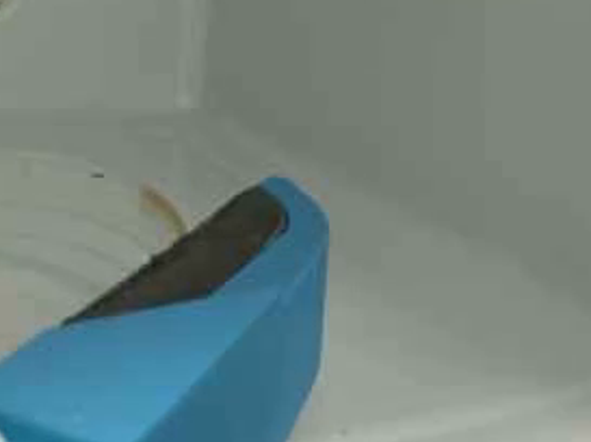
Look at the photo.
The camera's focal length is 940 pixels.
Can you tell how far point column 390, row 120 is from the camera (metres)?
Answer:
0.286
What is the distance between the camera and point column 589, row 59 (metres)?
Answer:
0.218
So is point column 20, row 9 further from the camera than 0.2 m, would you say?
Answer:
Yes
